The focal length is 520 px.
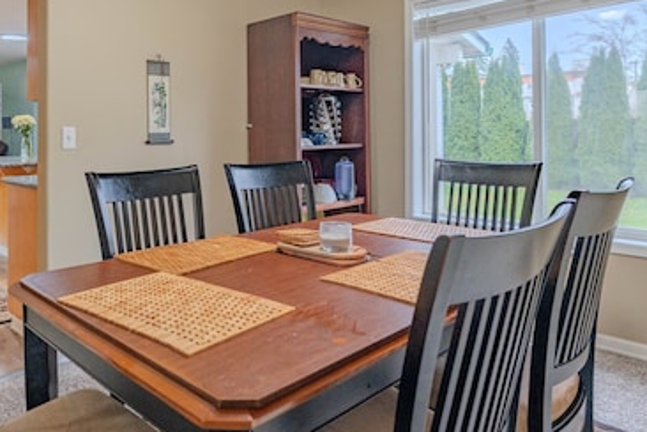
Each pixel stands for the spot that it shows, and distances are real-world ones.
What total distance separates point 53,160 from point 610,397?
9.08ft

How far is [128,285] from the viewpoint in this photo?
1.26 meters

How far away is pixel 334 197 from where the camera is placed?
3.54 metres

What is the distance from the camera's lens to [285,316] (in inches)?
44.1

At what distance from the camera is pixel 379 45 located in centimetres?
363

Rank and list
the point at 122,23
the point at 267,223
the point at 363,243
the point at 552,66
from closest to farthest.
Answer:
the point at 363,243 < the point at 267,223 < the point at 122,23 < the point at 552,66

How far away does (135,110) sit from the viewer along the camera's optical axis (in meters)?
2.75

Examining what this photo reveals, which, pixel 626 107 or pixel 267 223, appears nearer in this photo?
pixel 267 223

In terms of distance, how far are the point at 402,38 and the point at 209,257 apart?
252cm

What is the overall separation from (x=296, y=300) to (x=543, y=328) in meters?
0.57

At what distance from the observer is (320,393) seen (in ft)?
2.91

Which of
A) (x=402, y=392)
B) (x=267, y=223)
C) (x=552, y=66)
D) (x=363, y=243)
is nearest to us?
(x=402, y=392)

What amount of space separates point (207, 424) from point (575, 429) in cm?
119

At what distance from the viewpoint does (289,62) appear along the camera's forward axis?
3.13 m

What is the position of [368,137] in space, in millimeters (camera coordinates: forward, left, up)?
(3725, -304, 570)

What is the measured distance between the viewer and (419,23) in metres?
3.47

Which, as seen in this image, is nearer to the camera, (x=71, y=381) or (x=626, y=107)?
(x=71, y=381)

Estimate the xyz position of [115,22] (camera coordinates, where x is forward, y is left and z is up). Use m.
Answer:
(2.60, 1.12, 1.05)

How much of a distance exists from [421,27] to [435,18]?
0.35 ft

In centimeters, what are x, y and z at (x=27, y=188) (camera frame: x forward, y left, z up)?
(286, 175, 16)

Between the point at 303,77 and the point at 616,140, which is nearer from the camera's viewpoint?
the point at 616,140

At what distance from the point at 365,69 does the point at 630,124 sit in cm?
157

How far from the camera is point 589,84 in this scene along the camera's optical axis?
3017mm
